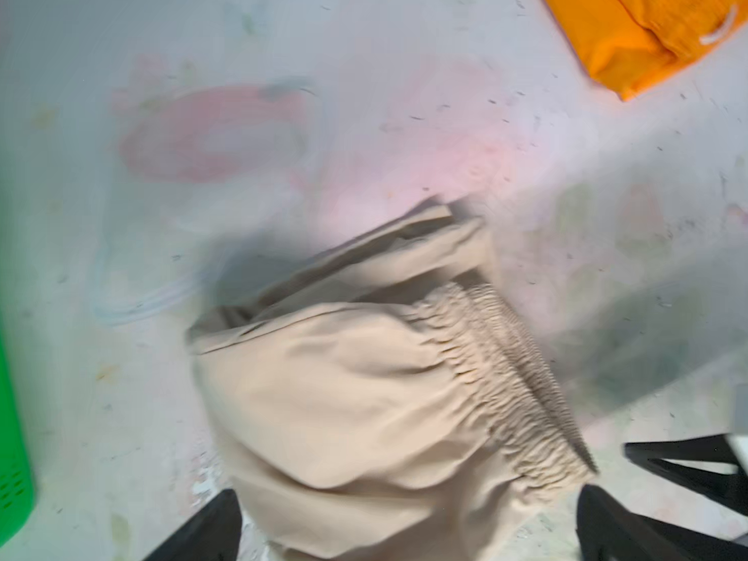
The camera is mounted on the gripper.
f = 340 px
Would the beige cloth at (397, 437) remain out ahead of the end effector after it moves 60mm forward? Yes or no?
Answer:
Yes.
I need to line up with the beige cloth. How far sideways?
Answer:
Left by 5mm.
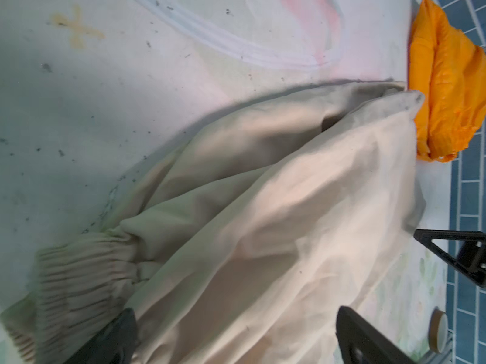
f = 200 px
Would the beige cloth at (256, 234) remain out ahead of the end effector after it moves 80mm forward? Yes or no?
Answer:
No.
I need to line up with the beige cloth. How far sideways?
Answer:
Right by 16mm.
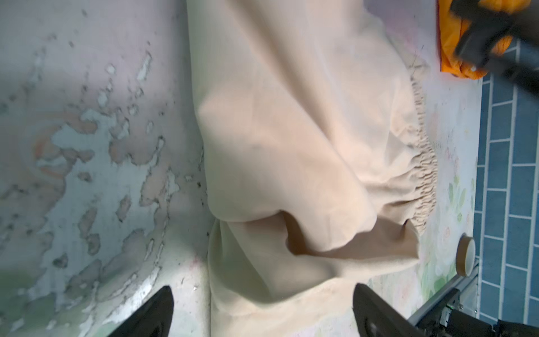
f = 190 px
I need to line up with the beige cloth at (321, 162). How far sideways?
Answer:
Right by 34mm.
